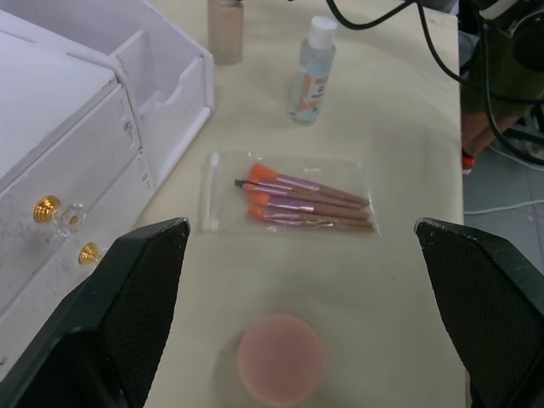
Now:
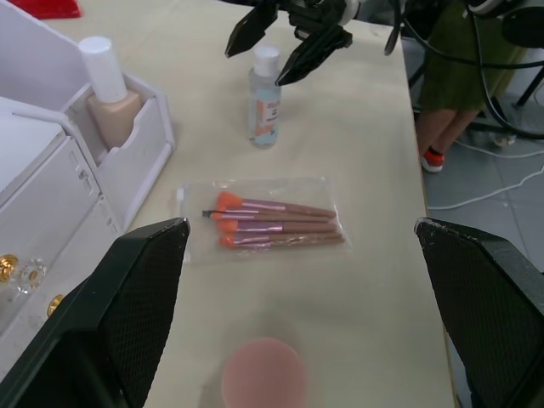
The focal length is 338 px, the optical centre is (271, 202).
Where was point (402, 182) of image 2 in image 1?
[441, 179]
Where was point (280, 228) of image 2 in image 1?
[312, 208]
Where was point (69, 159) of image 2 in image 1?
[117, 108]
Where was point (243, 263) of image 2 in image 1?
[270, 238]
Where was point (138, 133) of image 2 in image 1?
[183, 92]
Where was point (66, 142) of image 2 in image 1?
[117, 90]
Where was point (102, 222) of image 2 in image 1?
[139, 176]
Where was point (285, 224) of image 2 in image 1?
[316, 205]
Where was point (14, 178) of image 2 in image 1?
[65, 119]
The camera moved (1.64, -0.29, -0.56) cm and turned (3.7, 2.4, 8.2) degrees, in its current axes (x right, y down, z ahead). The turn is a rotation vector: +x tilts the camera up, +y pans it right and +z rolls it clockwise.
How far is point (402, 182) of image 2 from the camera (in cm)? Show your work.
In image 1: (441, 179)
Lens distortion: small
With the camera's turn undone = (441, 179) rotated by (-3.7, -2.4, -8.2) degrees = (420, 179)
Parallax in x = 420 - 402 = 18 px
Pixels from centre = 420 - 271 = 149 px
Depth = (focal length * move right - pixels from centre * move ahead) / parallax = (338 * 1.64 - 149 * (-0.56)) / 18 = (554.32 - (-83.44)) / 18 = 637.76 / 18 = 35.4 cm
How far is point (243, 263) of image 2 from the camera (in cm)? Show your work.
In image 1: (270, 238)
Lens distortion: small
With the camera's turn undone = (270, 238) rotated by (-3.7, -2.4, -8.2) degrees = (263, 261)
Parallax in x = 263 - 243 = 20 px
Pixels from centre = 263 - 271 = -8 px
Depth = (focal length * move right - pixels from centre * move ahead) / parallax = (338 * 1.64 - (-8) * (-0.56)) / 20 = (554.32 - 4.48) / 20 = 549.84 / 20 = 27.5 cm
